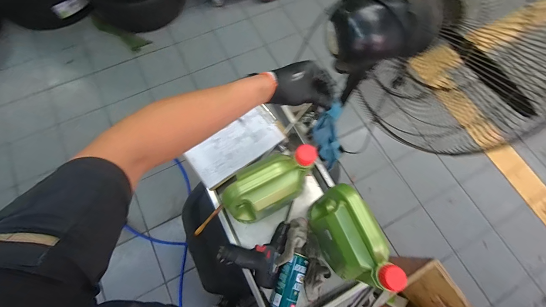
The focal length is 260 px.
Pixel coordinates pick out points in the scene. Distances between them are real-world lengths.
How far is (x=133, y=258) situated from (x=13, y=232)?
148.4cm

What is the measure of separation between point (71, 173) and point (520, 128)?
75.9 cm

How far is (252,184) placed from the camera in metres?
0.535

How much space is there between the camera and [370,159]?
1.715m

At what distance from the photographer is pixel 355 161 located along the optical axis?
172.6 cm

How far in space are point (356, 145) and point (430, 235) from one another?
71.9 centimetres

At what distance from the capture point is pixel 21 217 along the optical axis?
8.97 inches

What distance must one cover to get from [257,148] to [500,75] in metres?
0.614

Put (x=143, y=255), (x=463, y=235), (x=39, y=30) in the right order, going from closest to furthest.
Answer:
(x=143, y=255), (x=463, y=235), (x=39, y=30)

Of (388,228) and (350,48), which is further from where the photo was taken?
(388,228)

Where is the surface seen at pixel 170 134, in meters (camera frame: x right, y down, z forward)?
(-0.152, -0.028, 0.382)

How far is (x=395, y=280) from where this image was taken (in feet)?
1.574

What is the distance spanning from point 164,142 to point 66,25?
98.65 inches

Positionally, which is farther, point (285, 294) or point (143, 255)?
point (143, 255)

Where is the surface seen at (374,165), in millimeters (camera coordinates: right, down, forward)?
(676, 77, 1723)

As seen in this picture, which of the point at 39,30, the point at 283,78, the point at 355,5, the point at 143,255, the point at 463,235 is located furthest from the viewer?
the point at 39,30

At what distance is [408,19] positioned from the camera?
55.1cm

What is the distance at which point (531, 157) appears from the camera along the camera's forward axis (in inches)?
79.52

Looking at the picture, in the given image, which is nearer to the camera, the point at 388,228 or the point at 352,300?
the point at 352,300

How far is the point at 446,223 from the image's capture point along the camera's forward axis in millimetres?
1719

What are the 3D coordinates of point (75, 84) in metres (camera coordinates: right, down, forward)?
(-1.451, -0.507, 1.884)

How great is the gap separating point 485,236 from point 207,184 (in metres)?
1.799

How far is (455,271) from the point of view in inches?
62.84
